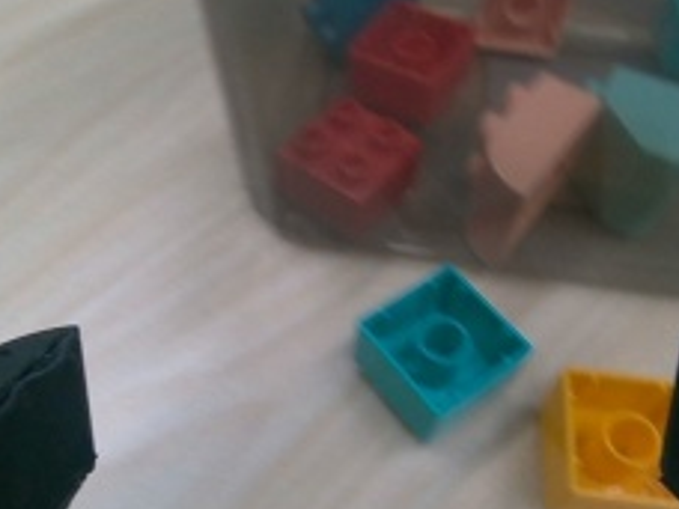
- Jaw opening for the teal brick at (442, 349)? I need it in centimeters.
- It measures about 3.7 cm.
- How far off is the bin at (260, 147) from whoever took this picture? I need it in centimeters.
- That's 17.0 cm.
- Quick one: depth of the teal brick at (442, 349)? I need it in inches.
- Roughly 6.7 in.
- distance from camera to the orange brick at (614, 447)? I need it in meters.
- Estimated at 0.155 m.
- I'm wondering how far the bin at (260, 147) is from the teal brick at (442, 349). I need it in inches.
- Straight line: 2.8 in.
